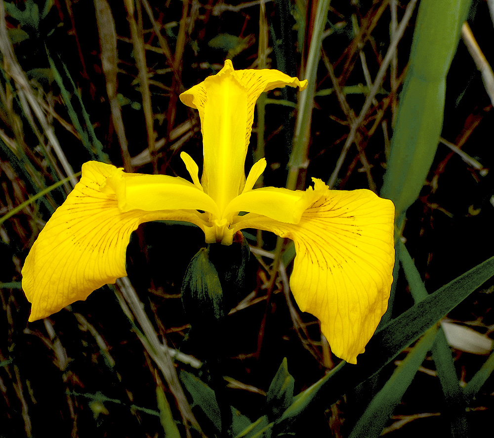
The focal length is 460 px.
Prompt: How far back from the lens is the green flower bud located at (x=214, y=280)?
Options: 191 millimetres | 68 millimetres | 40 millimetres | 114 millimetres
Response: 114 millimetres

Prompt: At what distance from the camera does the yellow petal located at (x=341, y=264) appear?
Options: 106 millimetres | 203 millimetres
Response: 106 millimetres

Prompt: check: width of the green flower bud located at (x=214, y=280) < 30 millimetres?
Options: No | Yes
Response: Yes

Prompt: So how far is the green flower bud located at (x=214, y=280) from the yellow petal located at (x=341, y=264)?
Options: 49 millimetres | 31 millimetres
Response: 31 millimetres

